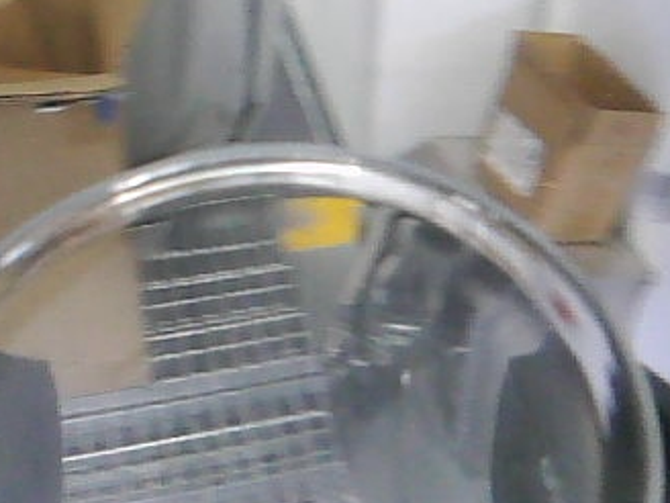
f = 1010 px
I want the one farther from the camera, the spot at (156, 246) or the spot at (646, 221).
the spot at (646, 221)

From where this photo was taken, how far away is the spot at (184, 25) (meters)?
1.56 metres

Is distance camera to the spot at (207, 5) smaller than 0.74 metres?
no

At what distance from the camera does the spot at (523, 240) appear (meters)?
0.11 metres

distance from camera to the spot at (395, 64) (meters)?
1.61 metres

What distance is there between the spot at (395, 64) and the spot at (523, 240) (meters)?
1.53 metres

Now find how far the spot at (479, 266) is from the spot at (184, 25). Use meters.
1.52 metres

